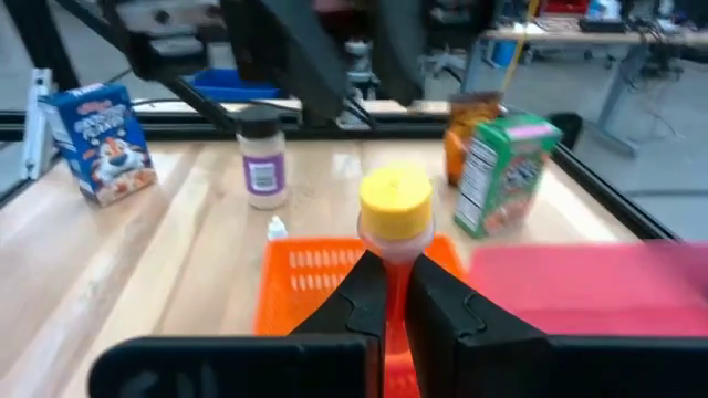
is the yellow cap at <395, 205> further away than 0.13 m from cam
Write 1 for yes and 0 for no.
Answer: 0
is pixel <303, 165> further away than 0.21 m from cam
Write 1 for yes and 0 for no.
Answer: 1
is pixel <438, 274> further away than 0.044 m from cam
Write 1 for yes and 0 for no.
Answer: 1
